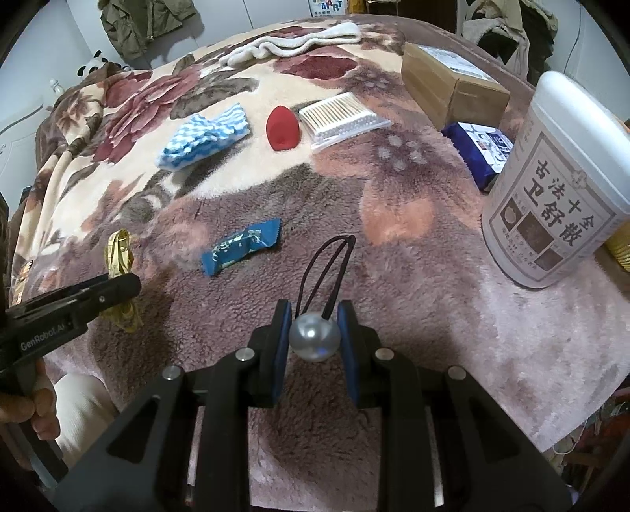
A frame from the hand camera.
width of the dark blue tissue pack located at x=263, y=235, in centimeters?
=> 2.1 centimeters.
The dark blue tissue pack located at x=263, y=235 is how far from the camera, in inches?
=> 7.9 inches.
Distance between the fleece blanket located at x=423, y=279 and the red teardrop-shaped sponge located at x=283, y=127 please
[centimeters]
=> 21.1 centimeters.
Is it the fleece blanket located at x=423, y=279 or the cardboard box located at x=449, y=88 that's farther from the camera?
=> The cardboard box.
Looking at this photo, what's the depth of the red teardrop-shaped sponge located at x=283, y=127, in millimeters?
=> 243 millimeters.
